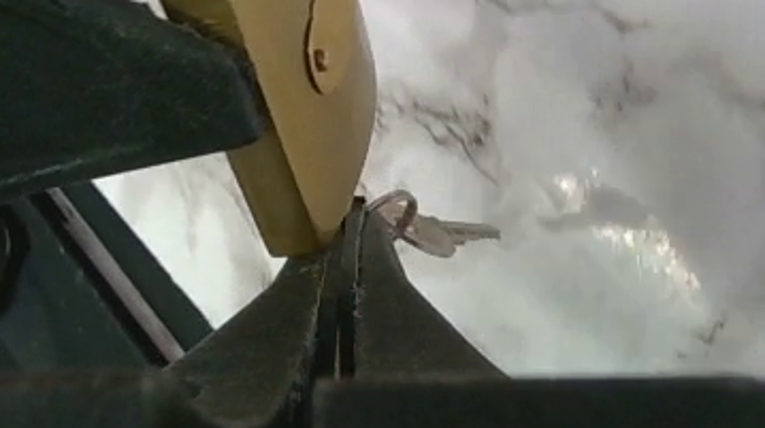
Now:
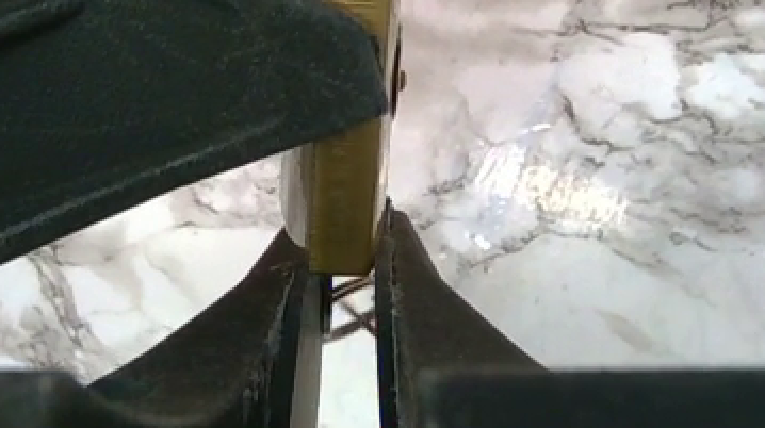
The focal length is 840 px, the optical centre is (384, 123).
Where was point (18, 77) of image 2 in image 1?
moved
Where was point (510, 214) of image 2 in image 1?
out of view
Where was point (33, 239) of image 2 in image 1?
moved
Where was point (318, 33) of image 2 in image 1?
moved
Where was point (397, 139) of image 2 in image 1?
out of view
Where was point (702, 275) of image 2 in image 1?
out of view
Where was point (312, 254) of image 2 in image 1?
on the gripper
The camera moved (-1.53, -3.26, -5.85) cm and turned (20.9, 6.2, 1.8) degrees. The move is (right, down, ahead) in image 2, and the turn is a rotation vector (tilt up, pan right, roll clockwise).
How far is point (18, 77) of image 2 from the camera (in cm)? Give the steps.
Same point in image 1: it moved, so can't triangulate
Depth ≈ 9.1 cm
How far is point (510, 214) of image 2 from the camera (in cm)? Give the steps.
Same point in image 1: out of view, so can't triangulate
Depth ≈ 28.3 cm
